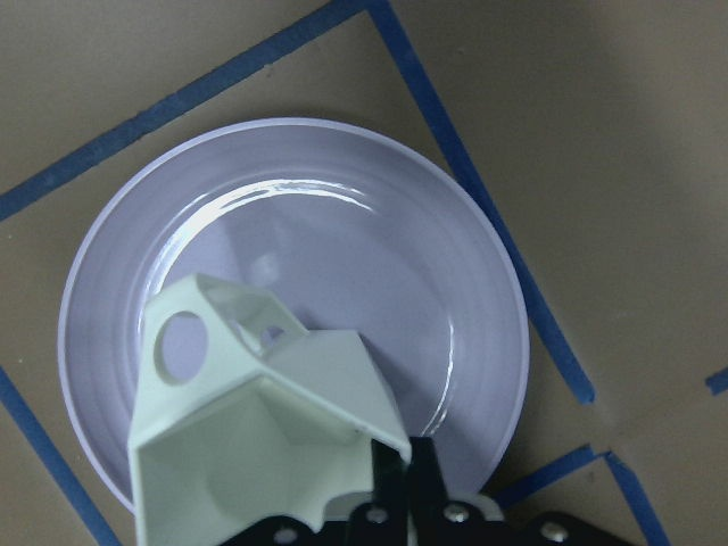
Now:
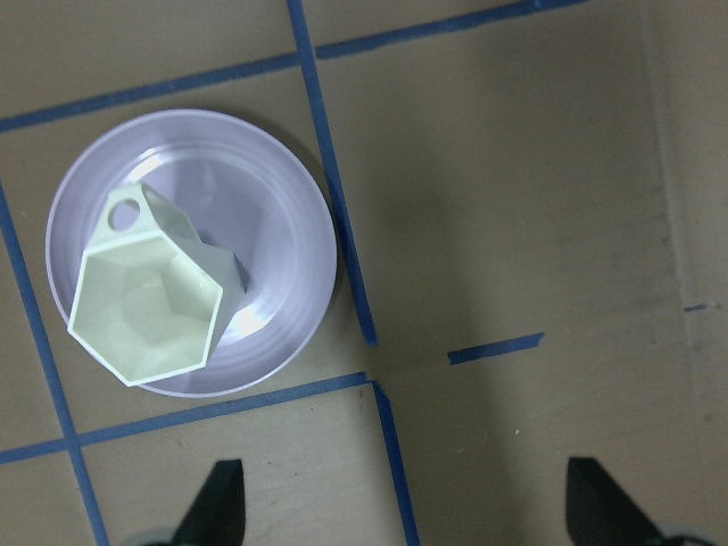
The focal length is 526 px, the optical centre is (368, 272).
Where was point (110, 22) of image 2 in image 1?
[61, 32]
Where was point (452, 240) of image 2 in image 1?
[671, 209]
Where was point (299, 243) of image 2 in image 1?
[443, 284]
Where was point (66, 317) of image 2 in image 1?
[130, 504]
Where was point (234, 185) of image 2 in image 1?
[321, 225]
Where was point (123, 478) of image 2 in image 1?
out of view
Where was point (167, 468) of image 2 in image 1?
out of view
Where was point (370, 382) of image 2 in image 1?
[600, 457]
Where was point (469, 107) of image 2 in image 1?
out of view
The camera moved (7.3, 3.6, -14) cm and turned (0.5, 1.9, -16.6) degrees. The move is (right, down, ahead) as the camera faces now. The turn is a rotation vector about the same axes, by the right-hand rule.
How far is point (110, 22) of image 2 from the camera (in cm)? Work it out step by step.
In image 1: (61, 32)
Lens distortion: small
Without the rotation = (61, 32) rotated by (-0.5, -1.9, 16.6) degrees = (121, -48)
Disparity in y = -48 - 22 = -70 px
Pixels from centre = -48 - 272 = -320 px
Depth = (focal length · move down - pixels from centre · move ahead) / disparity = (526 · 3.6 - (-320) · (-14)) / (-70) = (1893.6 - 4480) / (-70) = -2586.4 / (-70) = 36.9 cm
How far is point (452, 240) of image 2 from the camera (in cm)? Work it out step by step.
In image 1: (671, 209)
Lens distortion: small
Without the rotation = (671, 209) rotated by (-0.5, -1.9, 16.6) degrees = (653, 300)
Disparity in x = 653 - 452 = 201 px
Pixels from centre = 653 - 368 = 285 px
Depth = (focal length · move right - pixels from centre · move ahead) / disparity = (526 · 7.3 - 285 · (-14)) / 201 = (3839.8 - (-3990)) / 201 = 7829.8 / 201 = 39.0 cm
